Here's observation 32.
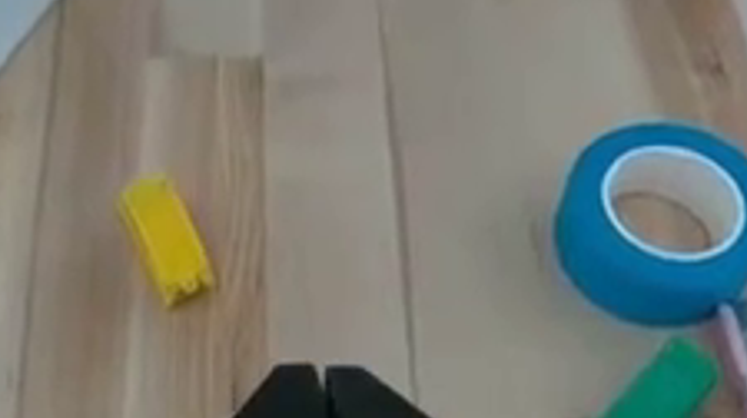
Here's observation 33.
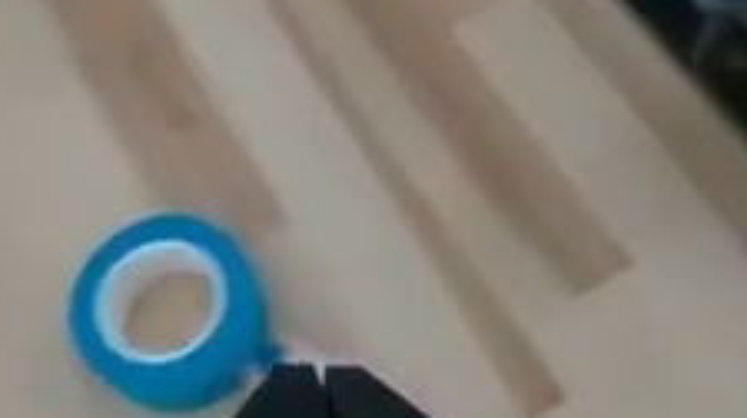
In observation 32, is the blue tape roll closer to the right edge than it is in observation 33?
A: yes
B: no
A

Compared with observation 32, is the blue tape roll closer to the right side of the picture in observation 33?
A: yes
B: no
B

